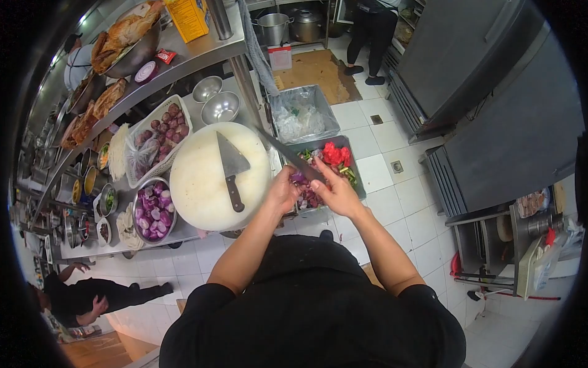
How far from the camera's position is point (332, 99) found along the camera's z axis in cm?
171.1

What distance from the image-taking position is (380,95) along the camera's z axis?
1710mm

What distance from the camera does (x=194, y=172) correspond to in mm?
568

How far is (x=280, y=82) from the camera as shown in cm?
175.3

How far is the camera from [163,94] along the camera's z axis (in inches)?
49.77

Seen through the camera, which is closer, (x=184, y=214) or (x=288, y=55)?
(x=184, y=214)

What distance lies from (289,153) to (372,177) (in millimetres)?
1279

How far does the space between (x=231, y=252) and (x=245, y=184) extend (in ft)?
0.724

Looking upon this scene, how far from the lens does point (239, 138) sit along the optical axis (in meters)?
0.585

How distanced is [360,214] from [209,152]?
49.5 centimetres

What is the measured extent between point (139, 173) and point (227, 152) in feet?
1.482

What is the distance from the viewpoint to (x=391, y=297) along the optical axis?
344 mm

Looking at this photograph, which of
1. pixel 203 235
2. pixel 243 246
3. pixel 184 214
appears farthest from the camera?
pixel 203 235

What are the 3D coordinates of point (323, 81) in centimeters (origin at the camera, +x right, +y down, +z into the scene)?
(30.5, -109.0, 181.2)

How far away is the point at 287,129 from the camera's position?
1.103 m

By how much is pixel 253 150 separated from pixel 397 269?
511mm

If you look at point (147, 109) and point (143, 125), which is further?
point (147, 109)

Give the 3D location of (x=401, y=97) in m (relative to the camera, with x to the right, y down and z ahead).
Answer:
(0.938, -0.754, 1.344)

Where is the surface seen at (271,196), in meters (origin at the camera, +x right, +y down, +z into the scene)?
(-0.054, 0.030, 0.452)

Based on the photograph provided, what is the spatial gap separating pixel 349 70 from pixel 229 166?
6.158 ft

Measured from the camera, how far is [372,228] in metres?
0.401

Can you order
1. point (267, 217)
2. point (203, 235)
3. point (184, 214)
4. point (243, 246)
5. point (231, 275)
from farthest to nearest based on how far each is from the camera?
point (203, 235), point (184, 214), point (267, 217), point (243, 246), point (231, 275)

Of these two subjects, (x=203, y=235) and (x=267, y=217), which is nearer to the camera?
(x=267, y=217)
